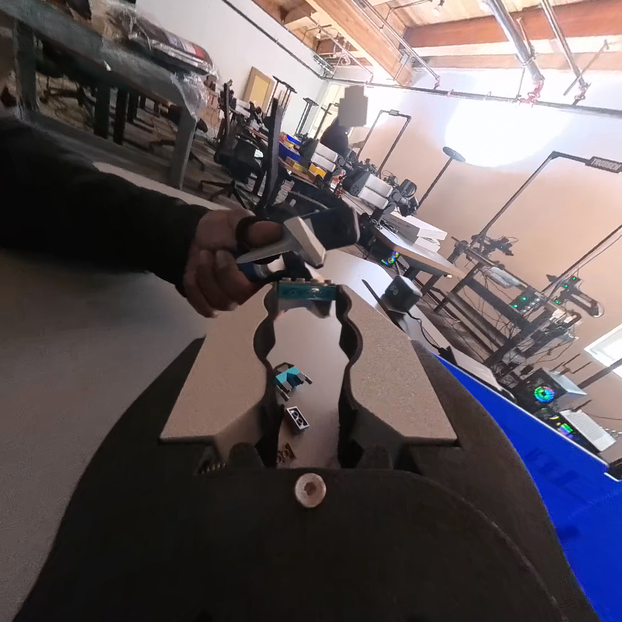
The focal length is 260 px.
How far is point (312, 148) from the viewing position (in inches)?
65.28

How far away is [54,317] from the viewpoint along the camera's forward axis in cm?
22.6

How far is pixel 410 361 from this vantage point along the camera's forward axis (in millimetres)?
86

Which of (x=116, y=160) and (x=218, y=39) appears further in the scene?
(x=218, y=39)

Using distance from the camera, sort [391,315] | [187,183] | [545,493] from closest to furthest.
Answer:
[545,493] < [391,315] < [187,183]

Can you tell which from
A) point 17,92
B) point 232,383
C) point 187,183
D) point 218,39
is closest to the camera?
point 232,383

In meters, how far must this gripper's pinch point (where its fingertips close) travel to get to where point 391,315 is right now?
0.482

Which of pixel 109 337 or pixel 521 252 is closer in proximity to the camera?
pixel 109 337

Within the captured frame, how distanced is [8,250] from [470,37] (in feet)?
18.432

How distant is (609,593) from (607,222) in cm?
386.5

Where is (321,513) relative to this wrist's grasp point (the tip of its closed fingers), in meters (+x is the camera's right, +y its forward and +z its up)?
(0.003, -0.105, -0.052)

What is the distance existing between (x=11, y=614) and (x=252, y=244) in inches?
9.20

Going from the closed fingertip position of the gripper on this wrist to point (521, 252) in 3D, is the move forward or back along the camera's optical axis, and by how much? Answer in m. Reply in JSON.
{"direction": "forward", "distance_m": 3.070}

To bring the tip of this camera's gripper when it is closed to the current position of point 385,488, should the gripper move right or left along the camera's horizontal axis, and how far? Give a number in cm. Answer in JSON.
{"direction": "right", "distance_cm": 1.6}

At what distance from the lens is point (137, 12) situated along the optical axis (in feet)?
3.815

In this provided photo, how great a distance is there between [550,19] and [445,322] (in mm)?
3016

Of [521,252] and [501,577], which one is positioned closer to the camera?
[501,577]

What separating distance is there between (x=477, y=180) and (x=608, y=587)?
4.681 metres

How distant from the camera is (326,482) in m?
0.052

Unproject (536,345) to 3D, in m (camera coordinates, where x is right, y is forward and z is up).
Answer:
(2.168, 2.508, -0.328)

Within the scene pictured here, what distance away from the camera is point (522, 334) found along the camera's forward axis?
2384mm

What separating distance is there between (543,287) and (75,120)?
5.091 meters

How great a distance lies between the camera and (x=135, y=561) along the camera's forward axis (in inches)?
1.63

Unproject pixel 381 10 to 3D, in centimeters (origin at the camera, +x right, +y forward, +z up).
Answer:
(115.3, 429.0, 494.5)

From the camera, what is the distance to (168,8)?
4495 mm

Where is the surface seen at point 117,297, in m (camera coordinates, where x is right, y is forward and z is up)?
(-0.203, 0.273, 0.014)

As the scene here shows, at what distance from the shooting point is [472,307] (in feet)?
10.480
